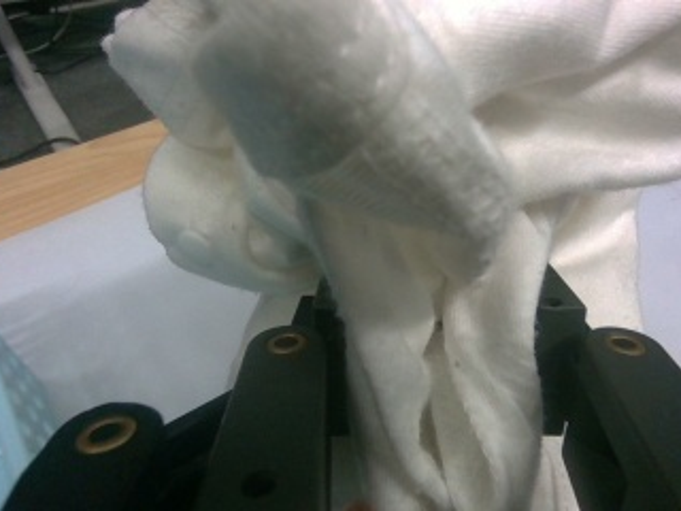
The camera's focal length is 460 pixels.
**In three-dimensional space, how far apart are the cloth @ (435,201) and pixel (477,239), in cm?**
1.1 cm

**Find the distance between pixel (605,418) and pixel (675,207). Give it in cm.**
36.4 cm

**Estimate the distance between the camera and the cloth @ (435,201). Give it in cm.**
6.5 cm

